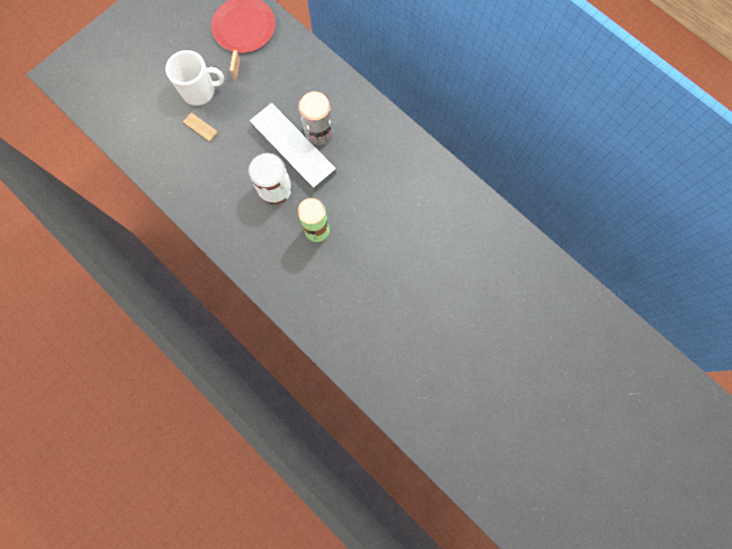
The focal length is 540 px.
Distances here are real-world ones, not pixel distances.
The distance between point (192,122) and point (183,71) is 0.117 m.
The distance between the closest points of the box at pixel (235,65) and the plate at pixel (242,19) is 0.013 m.
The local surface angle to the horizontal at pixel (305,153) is 0 degrees.
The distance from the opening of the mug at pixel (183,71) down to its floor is 0.082 m.
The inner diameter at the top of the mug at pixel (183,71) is 0.074 m.
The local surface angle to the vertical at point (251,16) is 90 degrees.
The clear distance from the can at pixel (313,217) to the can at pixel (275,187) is 0.072 m.
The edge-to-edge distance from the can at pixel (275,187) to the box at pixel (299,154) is 0.023 m.
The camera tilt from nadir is 13 degrees.
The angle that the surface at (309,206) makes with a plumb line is 89 degrees.
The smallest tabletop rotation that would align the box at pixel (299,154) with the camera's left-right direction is 47 degrees.
